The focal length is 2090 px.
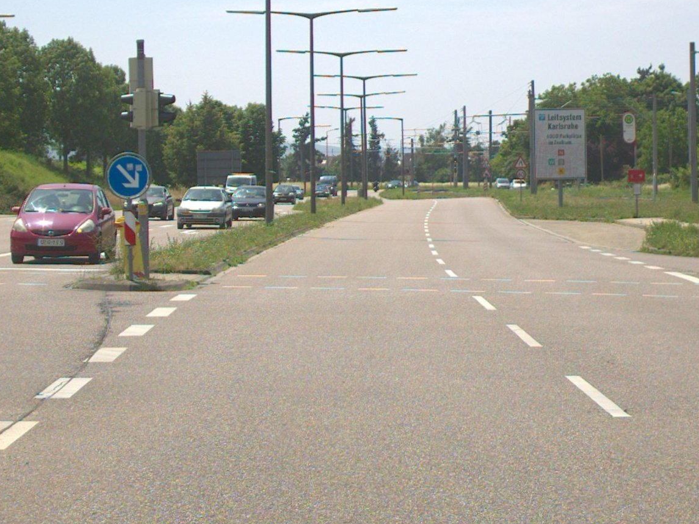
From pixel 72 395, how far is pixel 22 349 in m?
4.25

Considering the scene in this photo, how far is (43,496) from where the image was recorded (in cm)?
1025

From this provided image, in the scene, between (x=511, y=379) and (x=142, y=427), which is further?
(x=511, y=379)

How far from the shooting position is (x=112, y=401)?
14879 millimetres

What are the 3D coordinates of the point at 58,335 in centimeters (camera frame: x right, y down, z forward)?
(-287, 73, 2073)

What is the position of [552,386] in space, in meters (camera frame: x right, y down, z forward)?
(1.54, 0.94, 15.85)

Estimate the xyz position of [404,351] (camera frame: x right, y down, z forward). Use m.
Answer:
(0.51, 0.81, 19.23)

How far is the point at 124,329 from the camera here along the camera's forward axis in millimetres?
21632

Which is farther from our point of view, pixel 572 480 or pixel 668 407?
pixel 668 407

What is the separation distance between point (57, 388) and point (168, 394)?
945 millimetres

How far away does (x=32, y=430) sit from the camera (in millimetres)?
13028

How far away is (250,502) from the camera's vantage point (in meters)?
10.1

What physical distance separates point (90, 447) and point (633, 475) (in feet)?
10.4

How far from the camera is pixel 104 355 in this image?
18700mm

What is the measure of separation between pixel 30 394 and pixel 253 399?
1704 millimetres

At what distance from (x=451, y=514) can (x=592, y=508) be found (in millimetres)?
675

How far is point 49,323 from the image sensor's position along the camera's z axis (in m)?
22.6

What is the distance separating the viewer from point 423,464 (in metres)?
11.5

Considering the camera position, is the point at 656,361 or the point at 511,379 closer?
the point at 511,379

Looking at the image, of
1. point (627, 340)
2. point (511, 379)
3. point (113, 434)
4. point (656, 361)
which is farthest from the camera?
point (627, 340)

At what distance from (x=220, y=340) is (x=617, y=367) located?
4.31 meters

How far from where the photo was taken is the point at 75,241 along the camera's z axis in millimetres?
39315

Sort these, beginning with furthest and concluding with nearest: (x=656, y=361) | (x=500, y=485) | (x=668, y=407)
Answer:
(x=656, y=361) → (x=668, y=407) → (x=500, y=485)
